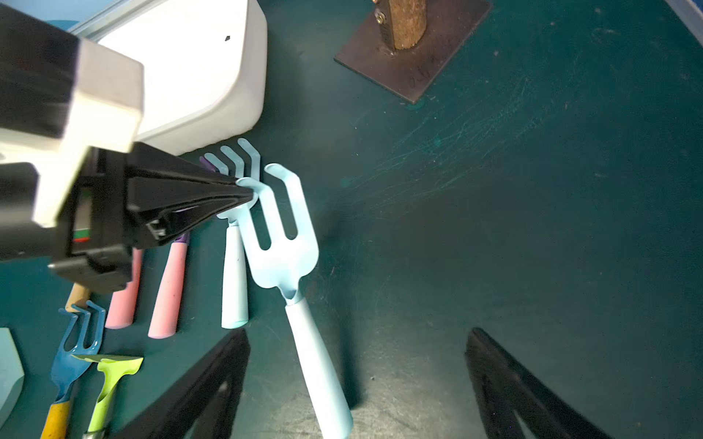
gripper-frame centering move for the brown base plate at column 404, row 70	Right: 6 centimeters and up: 10 centimeters.
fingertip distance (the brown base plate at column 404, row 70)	31 centimeters.
